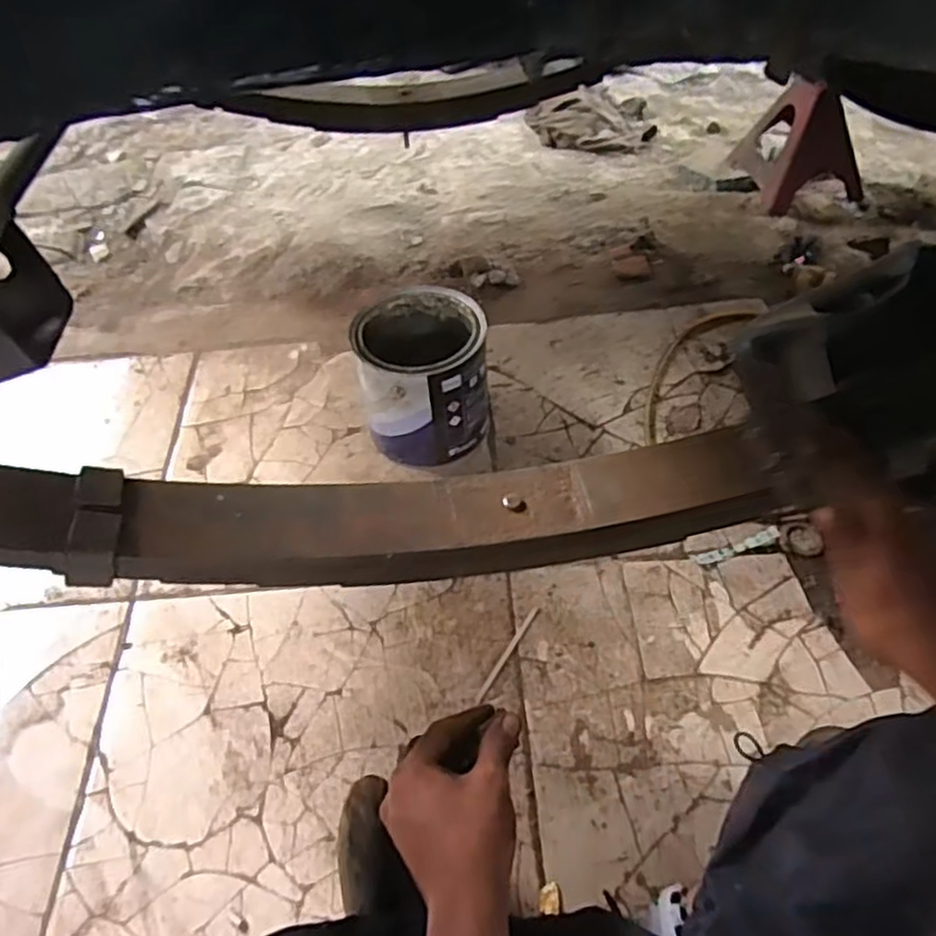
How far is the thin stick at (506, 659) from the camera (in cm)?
68.4
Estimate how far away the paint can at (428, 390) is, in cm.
84.1
